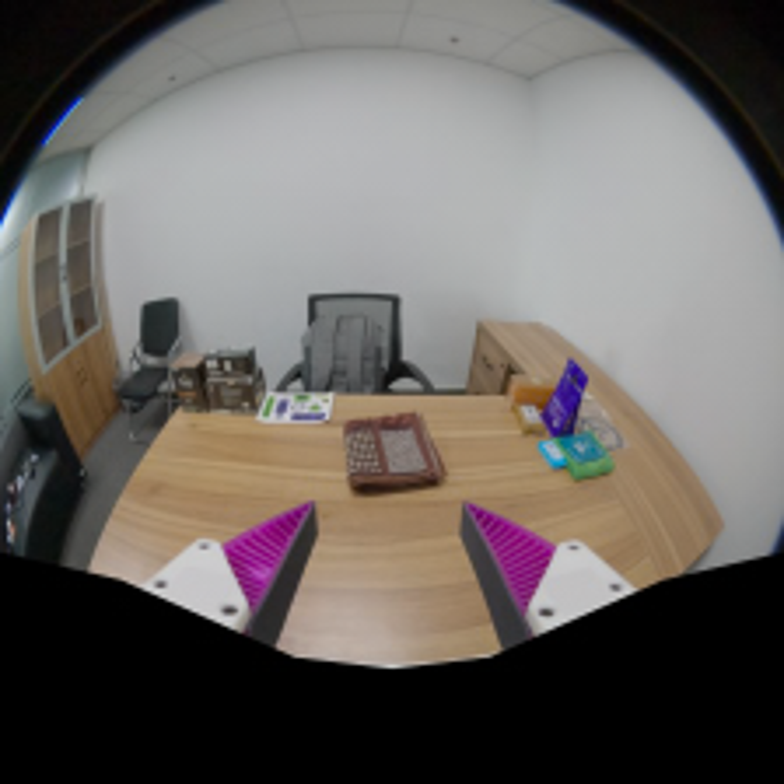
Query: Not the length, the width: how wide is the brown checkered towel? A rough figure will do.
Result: 17cm
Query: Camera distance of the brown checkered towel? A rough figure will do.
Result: 62cm
